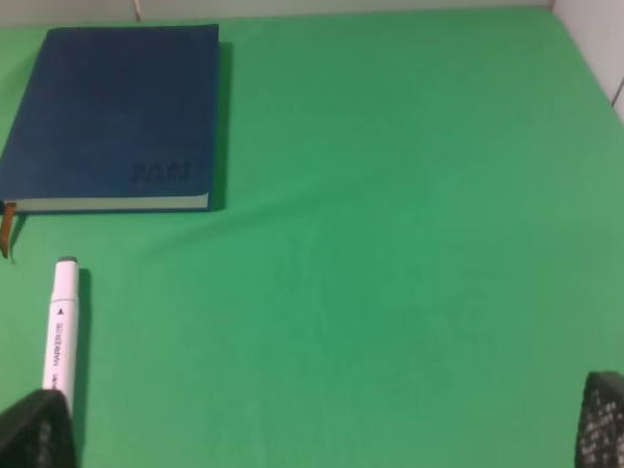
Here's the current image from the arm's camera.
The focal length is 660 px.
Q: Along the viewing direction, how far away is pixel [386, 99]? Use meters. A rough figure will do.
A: Approximately 0.58 meters.
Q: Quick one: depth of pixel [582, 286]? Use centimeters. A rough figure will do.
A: Around 45 centimeters.
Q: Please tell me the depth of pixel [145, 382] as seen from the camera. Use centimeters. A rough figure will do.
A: Maybe 39 centimeters.
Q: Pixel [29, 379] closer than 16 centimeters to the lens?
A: no
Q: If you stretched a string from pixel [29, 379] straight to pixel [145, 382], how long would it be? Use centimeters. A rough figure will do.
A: 7 centimeters
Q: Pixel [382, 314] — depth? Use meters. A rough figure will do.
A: 0.43 meters, roughly.
